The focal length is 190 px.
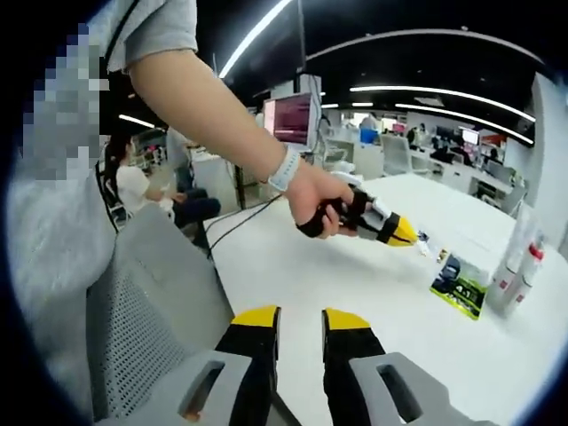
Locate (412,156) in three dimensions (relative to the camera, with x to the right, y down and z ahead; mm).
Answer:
(1523, -863, 2007)

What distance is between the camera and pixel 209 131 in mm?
177

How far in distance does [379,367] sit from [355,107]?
19.363 feet

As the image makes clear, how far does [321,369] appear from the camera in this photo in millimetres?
161

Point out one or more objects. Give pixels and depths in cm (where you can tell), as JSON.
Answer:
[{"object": "dark cable", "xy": [240, 224]}, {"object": "broad white tabletop", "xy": [355, 275], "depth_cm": 29.6}, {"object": "dark green-and-black packet", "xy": [460, 286]}]

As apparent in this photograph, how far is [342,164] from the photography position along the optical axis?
1.026ft

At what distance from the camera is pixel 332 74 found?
145.09 inches

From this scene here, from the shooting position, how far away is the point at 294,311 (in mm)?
240

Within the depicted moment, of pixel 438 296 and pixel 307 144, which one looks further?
pixel 307 144

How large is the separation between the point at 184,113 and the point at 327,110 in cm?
534.0

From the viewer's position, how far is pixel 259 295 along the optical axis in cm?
26.6

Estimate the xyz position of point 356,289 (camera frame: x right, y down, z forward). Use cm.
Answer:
(9.4, 10.4, 26.8)

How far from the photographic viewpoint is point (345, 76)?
12.028 ft

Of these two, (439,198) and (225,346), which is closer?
(225,346)

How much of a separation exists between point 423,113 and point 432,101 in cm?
52.6

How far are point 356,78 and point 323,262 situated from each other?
17.293ft

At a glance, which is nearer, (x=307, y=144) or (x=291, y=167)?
(x=291, y=167)

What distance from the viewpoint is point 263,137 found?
0.674 ft
